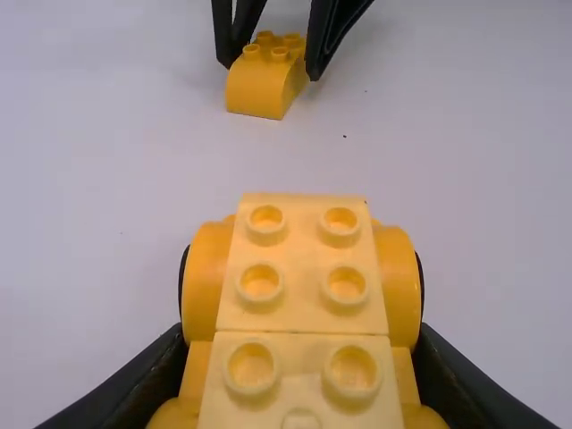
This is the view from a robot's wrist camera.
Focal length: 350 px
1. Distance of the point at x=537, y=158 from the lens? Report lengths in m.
0.147 m
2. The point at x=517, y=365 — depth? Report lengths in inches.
3.8 in
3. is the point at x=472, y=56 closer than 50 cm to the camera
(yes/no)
Yes
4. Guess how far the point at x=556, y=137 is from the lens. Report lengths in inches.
6.1 in
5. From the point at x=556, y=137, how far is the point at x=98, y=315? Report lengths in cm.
20.0 cm
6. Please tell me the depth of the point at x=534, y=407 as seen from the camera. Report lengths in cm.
9.1 cm
